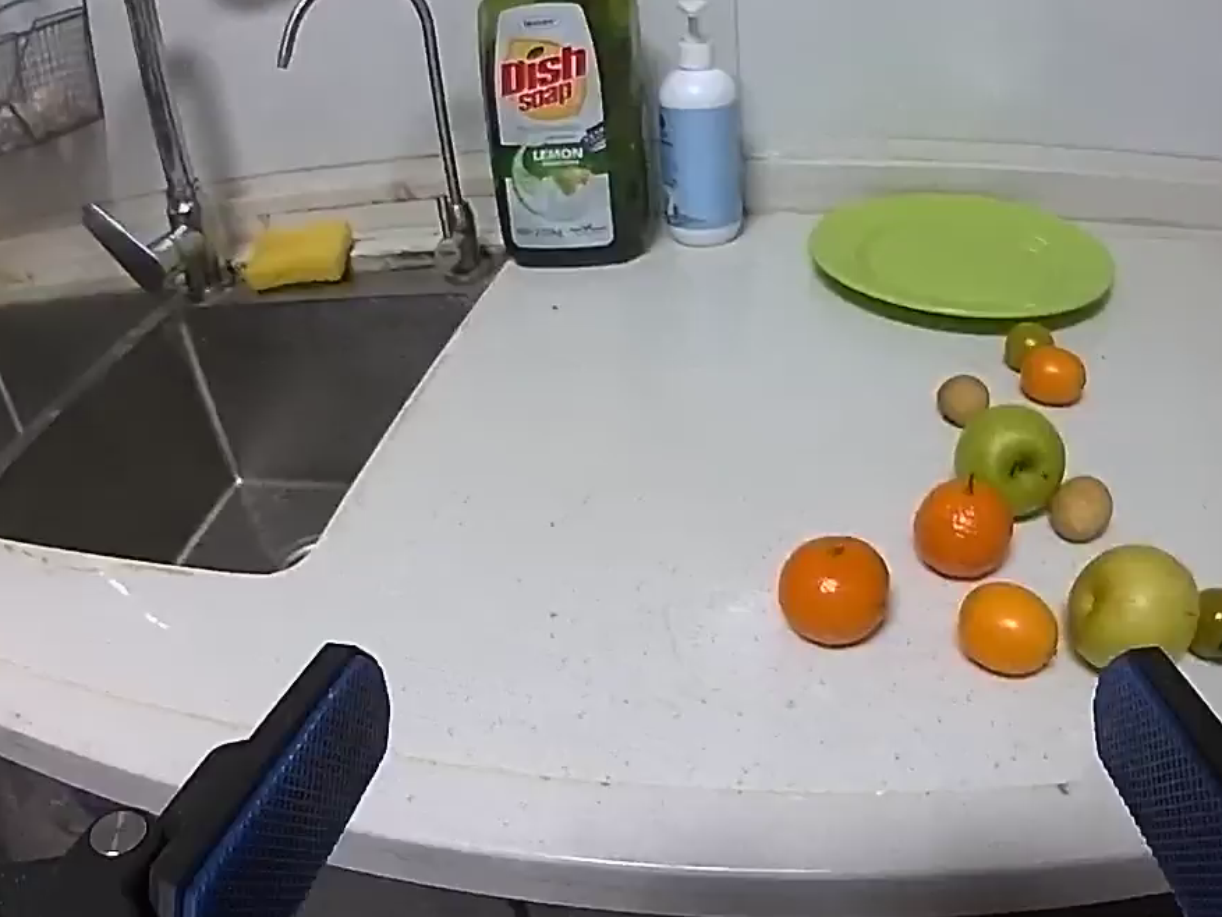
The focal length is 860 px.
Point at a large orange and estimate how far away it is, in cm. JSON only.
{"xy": [832, 591], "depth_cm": 30.3}
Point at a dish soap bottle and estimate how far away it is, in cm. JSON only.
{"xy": [560, 88], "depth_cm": 55.3}
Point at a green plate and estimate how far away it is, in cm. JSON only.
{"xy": [925, 251], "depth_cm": 62.3}
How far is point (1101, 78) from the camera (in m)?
0.642
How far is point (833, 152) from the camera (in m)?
0.700
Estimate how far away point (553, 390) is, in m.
0.480
